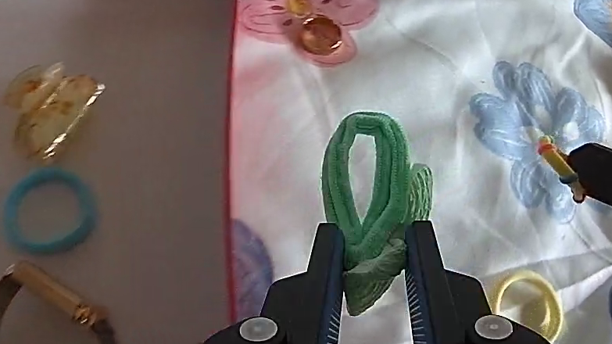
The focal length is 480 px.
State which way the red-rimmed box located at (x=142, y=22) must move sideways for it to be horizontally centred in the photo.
Right.
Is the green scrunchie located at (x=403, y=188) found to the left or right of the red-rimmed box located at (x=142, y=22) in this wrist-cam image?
Right.
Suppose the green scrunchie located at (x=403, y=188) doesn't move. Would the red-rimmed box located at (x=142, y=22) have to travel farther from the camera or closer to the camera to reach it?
Closer.
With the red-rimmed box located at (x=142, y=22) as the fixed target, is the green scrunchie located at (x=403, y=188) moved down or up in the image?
Up.
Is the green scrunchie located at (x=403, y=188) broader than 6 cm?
No.
